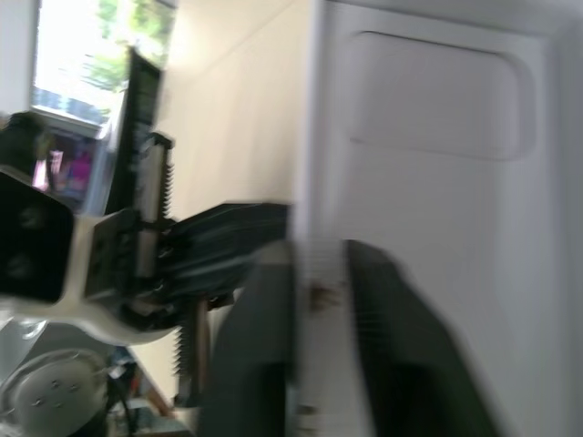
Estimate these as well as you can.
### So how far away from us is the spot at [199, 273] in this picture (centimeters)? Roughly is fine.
13 cm.

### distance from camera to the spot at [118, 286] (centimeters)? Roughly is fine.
13 cm.

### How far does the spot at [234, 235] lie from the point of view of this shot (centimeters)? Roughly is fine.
12 cm.

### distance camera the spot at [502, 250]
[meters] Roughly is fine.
0.11 m.

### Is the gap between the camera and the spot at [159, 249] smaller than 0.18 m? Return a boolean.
True

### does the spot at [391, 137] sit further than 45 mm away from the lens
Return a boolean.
True

